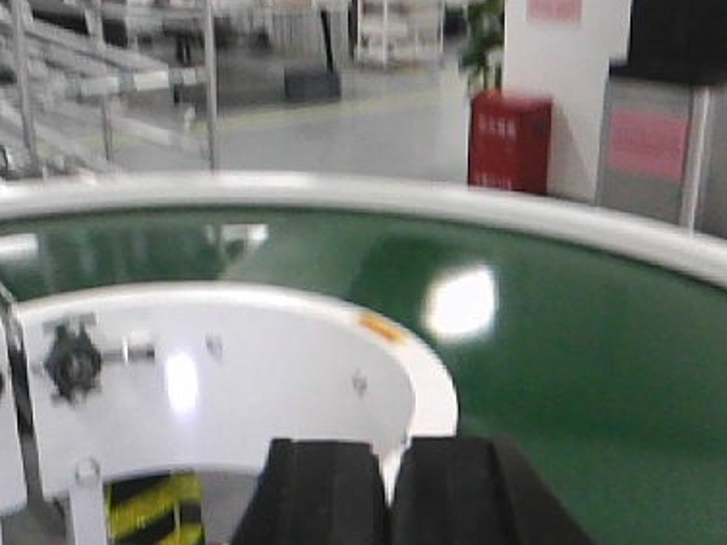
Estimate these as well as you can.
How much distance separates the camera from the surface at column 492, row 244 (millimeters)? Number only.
1377
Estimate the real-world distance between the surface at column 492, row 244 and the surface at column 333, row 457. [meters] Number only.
1.279
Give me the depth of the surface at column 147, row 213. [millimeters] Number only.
1517
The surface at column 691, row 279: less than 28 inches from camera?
Nope.
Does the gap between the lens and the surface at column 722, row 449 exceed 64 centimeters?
Yep.
